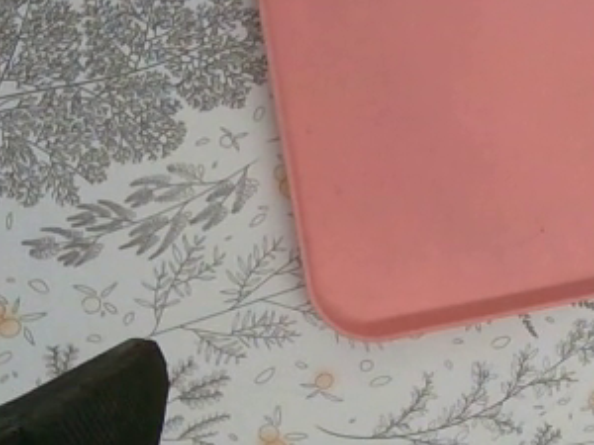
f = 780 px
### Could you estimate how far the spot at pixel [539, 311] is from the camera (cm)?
38.7 cm.

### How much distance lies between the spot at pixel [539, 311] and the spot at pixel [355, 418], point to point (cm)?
10.9 cm.

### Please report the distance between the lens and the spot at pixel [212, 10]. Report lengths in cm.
37.1 cm.

